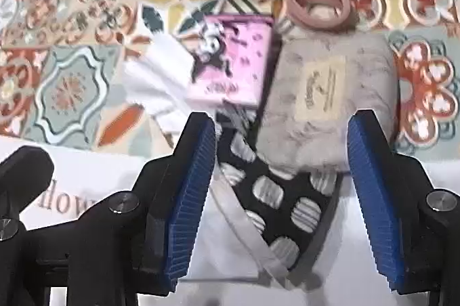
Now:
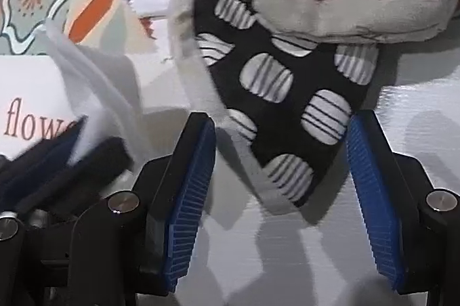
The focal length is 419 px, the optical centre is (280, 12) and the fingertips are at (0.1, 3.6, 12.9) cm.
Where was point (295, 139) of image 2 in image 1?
[288, 228]
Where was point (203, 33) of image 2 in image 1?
[223, 163]
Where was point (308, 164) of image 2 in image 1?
[296, 244]
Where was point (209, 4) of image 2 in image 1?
[226, 144]
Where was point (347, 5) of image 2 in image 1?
[316, 147]
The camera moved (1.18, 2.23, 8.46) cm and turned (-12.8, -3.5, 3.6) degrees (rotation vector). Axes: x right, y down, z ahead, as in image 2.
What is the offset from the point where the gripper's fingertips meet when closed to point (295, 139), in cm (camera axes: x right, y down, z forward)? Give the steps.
Same point in image 1: (288, 228)
Lens distortion: too large to triangulate
Estimated depth ~ 13.0 cm
Right of the camera ~ 0.5 cm
Down from the camera ~ 4.1 cm
Offset = (right, down, depth) - fingertips = (0.5, 4.1, 13.0) - (0.1, 3.6, 12.9) = (0.4, 0.5, 0.1) cm
Is that point where the fingertips would close? yes
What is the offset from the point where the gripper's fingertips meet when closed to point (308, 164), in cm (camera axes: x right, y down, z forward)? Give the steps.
Same point in image 1: (296, 244)
Lens distortion: too large to triangulate
Estimated depth ~ 13.1 cm
Right of the camera ~ 0.9 cm
Down from the camera ~ 5.0 cm
Offset = (right, down, depth) - fingertips = (0.9, 5.0, 13.1) - (0.1, 3.6, 12.9) = (0.8, 1.4, 0.2) cm
Is that point where the fingertips would close? maybe
